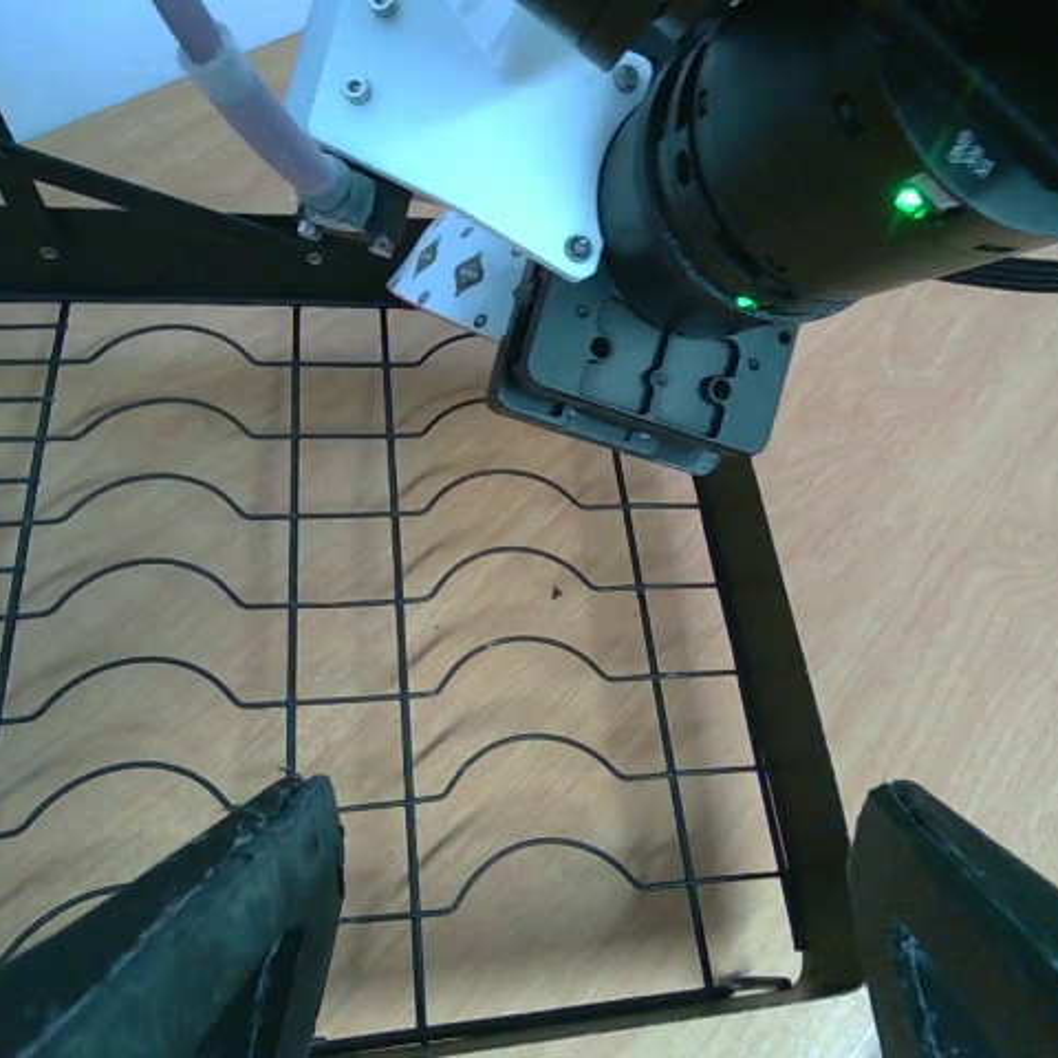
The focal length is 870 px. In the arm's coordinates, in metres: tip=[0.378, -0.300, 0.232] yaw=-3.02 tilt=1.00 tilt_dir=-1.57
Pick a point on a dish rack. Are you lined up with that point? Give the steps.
Dish rack: at (228, 541)
Where the gripper would land if lowered straight down: (468, 957)
Offset right in the picture ≈ -0.106 m
Offset up in the picture ≈ 0.141 m
Picture right, in the arm's axes = (cos(yaw), sin(yaw)) = (cos(-3.02), sin(-3.02)) = (-0.993, -0.121)
Picture up, in the arm's axes = (-sin(yaw), cos(yaw)) = (0.121, -0.993)
Move = offset right × picture right + offset up × picture up = -0.106 × (-0.993, -0.121) + 0.141 × (0.121, -0.993) = (0.122, -0.127) m
Target = tip + move = (0.378, -0.300) + (0.122, -0.127) = (0.500, -0.427) m
Length of the move = √(0.122² + (-0.127)²) = 0.176 m
Lined up (within 0.02 m)? 0.176 ≥ 0.02, so no
